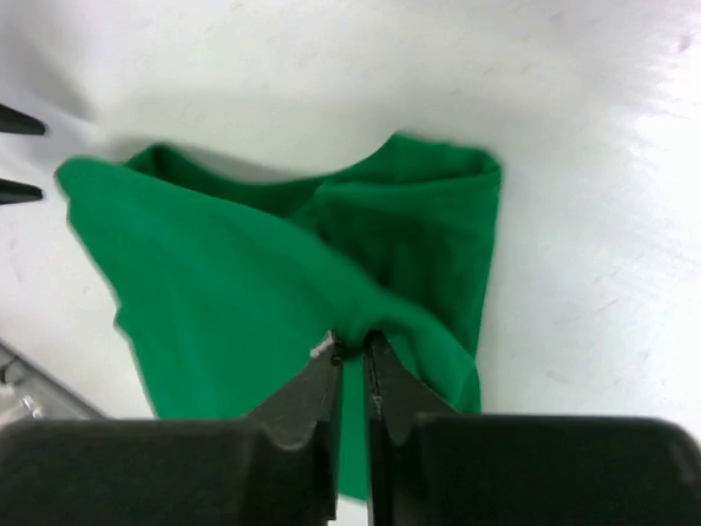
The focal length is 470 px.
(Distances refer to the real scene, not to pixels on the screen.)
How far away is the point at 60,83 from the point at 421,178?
0.256 meters

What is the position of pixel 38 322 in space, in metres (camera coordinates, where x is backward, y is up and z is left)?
(-0.443, -0.057, 0.300)

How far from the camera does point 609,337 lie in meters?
0.204

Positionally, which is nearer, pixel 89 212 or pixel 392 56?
pixel 392 56

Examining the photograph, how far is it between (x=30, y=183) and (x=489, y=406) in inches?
14.66

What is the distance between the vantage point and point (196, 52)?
24.7 centimetres

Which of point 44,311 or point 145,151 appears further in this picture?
point 44,311

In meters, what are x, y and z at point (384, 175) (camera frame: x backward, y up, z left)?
(-0.212, 0.040, -0.015)

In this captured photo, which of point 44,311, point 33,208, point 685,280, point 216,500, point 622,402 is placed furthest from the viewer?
point 44,311

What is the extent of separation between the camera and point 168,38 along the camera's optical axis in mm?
252

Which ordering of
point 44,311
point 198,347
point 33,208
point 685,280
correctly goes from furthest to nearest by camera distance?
1. point 44,311
2. point 33,208
3. point 198,347
4. point 685,280

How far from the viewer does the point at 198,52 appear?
0.247m

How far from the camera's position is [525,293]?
21.4cm

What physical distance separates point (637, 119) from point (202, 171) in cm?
21.9

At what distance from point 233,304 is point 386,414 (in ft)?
0.506

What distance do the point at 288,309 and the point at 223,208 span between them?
0.177 ft

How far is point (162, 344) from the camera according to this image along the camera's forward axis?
0.278 m

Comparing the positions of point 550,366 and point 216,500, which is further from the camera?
point 550,366

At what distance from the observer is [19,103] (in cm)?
33.2

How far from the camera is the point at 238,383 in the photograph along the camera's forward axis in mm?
244

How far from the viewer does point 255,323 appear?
21.7cm

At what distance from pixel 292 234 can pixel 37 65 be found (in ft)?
0.826

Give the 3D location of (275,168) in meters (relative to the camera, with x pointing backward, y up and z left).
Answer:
(-0.252, 0.051, 0.040)
